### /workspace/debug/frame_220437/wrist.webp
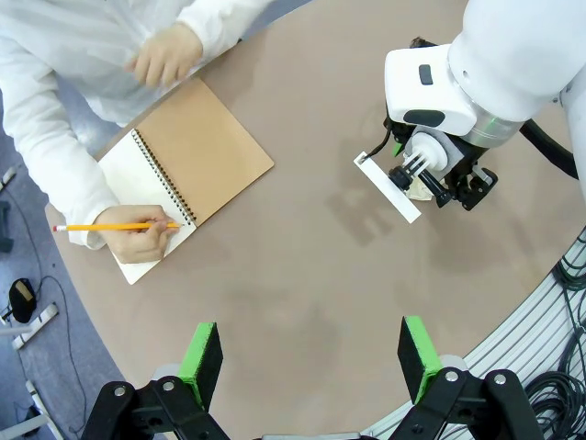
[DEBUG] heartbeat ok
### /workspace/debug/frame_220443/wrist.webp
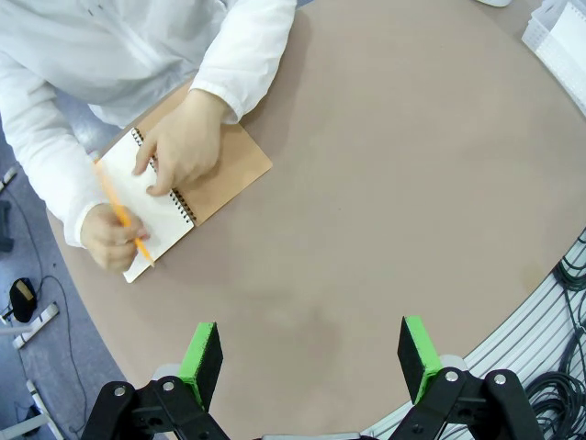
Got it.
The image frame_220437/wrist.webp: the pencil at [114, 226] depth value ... 40.8 cm
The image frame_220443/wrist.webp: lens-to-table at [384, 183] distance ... 44.2 cm
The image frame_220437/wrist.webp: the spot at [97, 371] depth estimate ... 136.4 cm
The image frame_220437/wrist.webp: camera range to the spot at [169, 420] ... 8.1 cm
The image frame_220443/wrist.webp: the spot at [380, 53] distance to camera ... 47.1 cm
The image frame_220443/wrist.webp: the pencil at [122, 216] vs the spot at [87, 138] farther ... The spot at [87, 138]
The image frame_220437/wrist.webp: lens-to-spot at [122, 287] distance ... 46.2 cm
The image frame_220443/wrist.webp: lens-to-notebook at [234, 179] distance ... 46.3 cm
